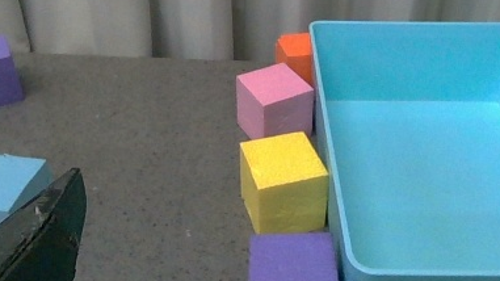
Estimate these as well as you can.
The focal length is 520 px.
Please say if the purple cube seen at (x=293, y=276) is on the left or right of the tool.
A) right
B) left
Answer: A
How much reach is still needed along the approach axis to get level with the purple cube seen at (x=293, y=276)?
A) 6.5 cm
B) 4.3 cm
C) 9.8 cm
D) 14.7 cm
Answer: D
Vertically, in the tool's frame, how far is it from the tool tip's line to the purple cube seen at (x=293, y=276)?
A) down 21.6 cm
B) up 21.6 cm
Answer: A
